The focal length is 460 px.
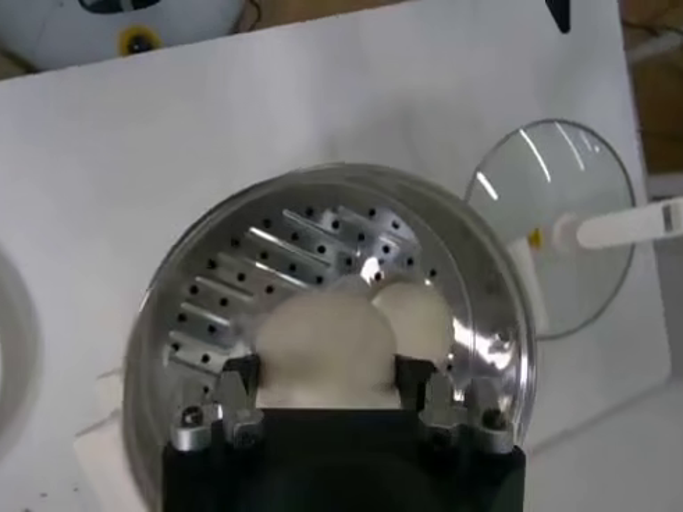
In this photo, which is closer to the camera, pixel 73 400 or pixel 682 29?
pixel 73 400

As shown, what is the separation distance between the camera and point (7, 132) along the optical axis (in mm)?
416

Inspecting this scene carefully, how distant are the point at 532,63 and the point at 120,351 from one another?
618 mm

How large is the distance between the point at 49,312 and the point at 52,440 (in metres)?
0.131

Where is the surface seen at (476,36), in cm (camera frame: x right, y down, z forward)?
(16.9, -27.7, 59.8)

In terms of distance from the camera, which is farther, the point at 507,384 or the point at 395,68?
the point at 395,68

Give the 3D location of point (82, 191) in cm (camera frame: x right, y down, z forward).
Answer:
(-26.0, -6.5, 44.2)

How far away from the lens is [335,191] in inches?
14.57

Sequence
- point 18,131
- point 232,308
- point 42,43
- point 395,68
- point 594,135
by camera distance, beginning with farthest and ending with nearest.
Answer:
point 42,43, point 594,135, point 395,68, point 18,131, point 232,308

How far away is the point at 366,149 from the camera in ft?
1.805

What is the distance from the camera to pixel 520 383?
35.9 centimetres

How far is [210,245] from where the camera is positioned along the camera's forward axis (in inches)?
13.35

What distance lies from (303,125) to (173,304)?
277 millimetres

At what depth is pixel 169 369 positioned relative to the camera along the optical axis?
1.113ft

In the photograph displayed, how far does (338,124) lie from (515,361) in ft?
1.051

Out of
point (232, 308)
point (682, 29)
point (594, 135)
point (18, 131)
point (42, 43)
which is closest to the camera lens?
point (232, 308)

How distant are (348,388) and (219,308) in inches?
6.33

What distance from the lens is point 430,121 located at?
0.579m

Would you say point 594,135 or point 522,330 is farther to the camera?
point 594,135

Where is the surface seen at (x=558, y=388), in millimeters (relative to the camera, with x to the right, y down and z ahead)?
(296, 182, 652)

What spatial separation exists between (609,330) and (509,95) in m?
0.359

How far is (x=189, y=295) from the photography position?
0.339 meters

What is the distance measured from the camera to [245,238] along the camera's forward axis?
13.76 inches
